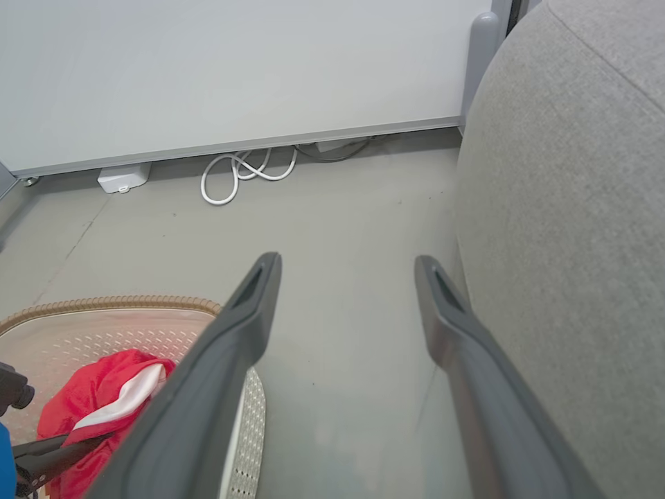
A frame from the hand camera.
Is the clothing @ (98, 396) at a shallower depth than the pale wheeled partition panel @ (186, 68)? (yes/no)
yes
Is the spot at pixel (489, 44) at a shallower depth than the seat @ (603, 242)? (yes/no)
no
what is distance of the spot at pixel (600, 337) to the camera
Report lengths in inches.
The spot at pixel (600, 337) sits about 4.9 in away.
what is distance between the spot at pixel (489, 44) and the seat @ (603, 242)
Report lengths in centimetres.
That's roughly 49.0 cm.
